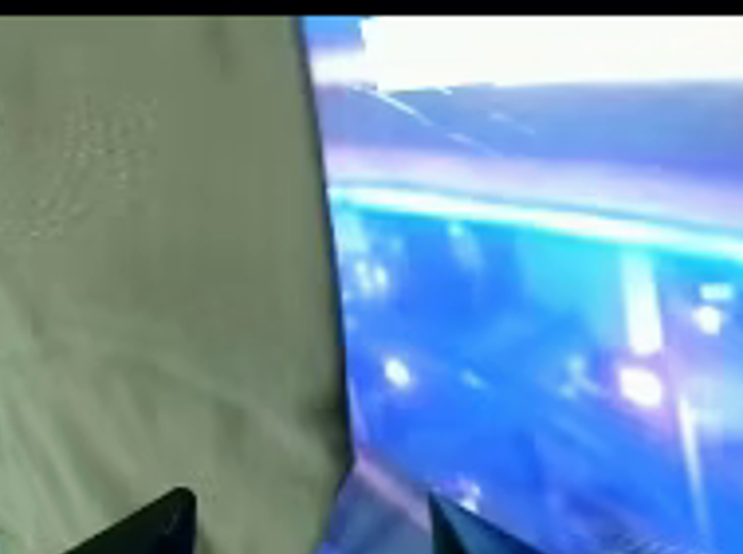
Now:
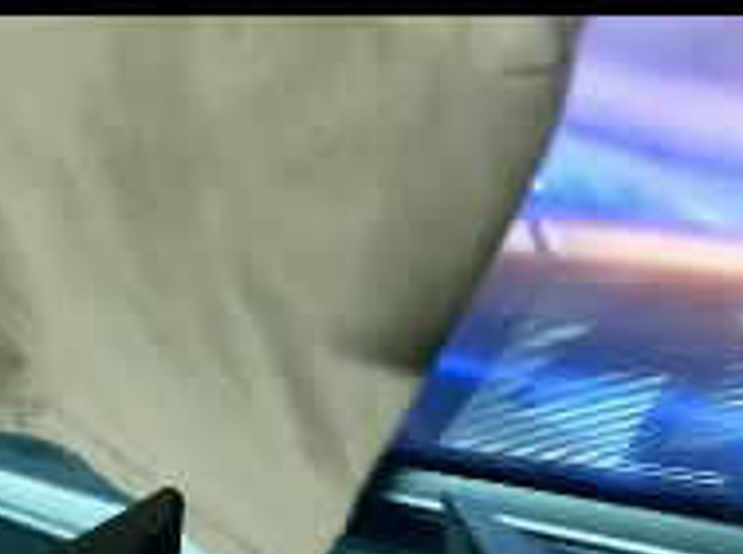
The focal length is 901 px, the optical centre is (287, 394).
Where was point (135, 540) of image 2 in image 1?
on the gripper
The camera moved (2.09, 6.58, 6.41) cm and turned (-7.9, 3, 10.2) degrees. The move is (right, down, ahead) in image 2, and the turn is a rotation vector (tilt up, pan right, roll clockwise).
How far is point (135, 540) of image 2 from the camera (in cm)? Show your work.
Same point in image 1: it moves with the camera, so can't triangulate
Depth by eye ~ 13.8 cm
